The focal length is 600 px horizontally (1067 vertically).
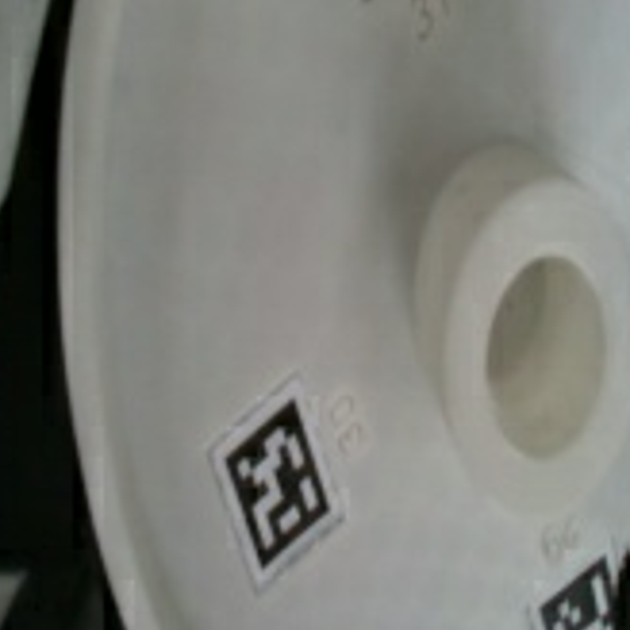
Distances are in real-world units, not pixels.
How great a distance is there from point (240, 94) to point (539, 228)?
0.223 ft

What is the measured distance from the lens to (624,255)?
0.125 meters

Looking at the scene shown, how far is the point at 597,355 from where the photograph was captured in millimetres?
132

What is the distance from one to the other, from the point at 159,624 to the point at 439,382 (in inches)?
2.95

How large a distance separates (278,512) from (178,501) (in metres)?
0.025

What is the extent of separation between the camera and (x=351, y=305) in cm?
15.1

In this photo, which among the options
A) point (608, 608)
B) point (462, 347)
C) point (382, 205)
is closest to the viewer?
point (462, 347)

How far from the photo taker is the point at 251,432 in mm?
155

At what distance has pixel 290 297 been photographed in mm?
149

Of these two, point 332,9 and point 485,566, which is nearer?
point 332,9

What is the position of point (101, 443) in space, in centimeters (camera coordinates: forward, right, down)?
(13.8, -4.8, 1.6)

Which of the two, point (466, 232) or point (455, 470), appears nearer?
point (466, 232)

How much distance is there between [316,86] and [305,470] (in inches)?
2.18

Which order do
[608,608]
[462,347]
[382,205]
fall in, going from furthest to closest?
[608,608] → [382,205] → [462,347]

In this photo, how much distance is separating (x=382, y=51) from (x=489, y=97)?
0.027 m

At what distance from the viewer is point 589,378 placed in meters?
0.134

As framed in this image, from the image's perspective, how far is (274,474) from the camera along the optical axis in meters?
0.157

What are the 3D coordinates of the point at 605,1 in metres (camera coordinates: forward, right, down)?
(0.143, 0.069, -0.042)

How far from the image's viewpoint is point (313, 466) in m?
0.157

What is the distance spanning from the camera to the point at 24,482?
15.5cm

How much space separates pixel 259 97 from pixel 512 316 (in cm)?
7.1

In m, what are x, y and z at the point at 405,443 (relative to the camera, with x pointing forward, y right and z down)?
(0.158, 0.024, 0.019)

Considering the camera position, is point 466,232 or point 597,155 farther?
point 597,155
